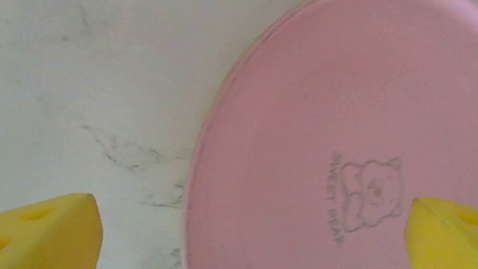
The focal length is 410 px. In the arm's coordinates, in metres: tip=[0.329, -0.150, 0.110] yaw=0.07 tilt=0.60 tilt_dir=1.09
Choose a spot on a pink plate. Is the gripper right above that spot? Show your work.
Pink plate: at (387, 94)
Where the gripper would land: (184, 152)
Error right in the picture ~ 0.105 m
Error up in the picture ~ 0.026 m
Picture right, in the arm's axes = (cos(yaw), sin(yaw)) = (cos(0.07), sin(0.07)) = (0.998, 0.070)
Picture up, in the arm's axes = (-sin(yaw), cos(yaw)) = (-0.070, 0.998)
Move = error right * picture right + error up * picture up = 0.105 * (0.998, 0.070) + 0.026 * (-0.070, 0.998) = (0.103, 0.033) m
New position = tip + move = (0.329, -0.150) + (0.103, 0.033) = (0.432, -0.117) m
Distance to move = sqrt(0.103**2 + 0.033**2) = 0.108 m
Lined up (within 0.02 m)? 0.108 >= 0.02, so no
